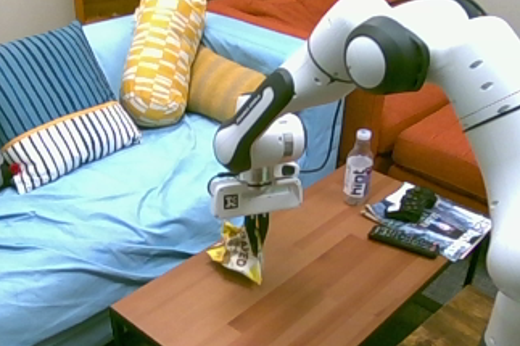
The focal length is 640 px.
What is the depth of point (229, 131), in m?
1.142
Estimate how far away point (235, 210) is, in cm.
132.6
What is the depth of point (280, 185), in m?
1.344
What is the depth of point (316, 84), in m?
1.005
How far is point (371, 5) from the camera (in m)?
0.908
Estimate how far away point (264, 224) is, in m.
1.370
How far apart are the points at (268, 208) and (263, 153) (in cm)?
21.2
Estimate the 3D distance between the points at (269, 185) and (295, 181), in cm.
5.6
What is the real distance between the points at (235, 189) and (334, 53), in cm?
41.9
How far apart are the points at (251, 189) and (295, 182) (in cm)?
9.5
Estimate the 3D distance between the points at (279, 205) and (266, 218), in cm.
3.9
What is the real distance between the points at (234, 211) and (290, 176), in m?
0.139
